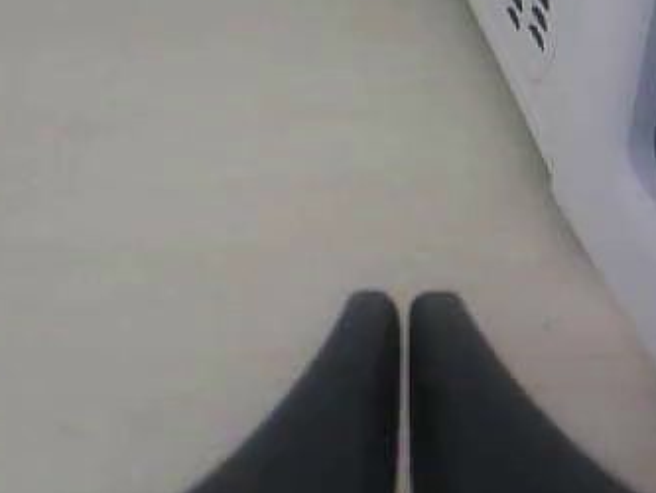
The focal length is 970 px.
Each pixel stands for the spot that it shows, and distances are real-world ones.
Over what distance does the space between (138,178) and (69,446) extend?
0.512 ft

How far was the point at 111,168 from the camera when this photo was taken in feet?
1.550

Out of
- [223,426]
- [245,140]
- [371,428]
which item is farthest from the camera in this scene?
[245,140]

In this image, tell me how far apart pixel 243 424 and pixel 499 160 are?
0.646ft

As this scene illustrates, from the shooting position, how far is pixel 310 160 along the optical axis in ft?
1.561

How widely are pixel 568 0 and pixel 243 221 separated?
0.174m

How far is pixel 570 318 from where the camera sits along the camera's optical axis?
385mm

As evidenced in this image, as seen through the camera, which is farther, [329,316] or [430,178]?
[430,178]

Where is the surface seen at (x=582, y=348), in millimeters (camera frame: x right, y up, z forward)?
(98, -39, 372)

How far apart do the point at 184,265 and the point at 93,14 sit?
0.836 ft

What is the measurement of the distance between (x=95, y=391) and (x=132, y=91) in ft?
0.700

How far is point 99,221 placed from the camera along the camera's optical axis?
0.441m

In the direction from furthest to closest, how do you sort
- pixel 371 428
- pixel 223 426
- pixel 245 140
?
pixel 245 140 > pixel 223 426 > pixel 371 428

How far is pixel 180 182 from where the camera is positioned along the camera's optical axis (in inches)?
18.22

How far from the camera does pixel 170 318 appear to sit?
0.391m

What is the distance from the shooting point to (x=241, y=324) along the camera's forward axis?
1.275 ft

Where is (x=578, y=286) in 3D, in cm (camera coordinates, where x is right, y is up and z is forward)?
(10.4, -1.7, 39.9)

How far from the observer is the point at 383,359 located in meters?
0.097

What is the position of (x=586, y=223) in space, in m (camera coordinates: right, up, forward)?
(0.112, 0.009, 0.416)

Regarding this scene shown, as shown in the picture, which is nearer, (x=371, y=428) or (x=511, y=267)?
(x=371, y=428)

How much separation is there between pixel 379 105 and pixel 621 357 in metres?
0.206

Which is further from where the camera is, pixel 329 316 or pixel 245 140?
pixel 245 140

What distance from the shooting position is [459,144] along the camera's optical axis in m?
0.484
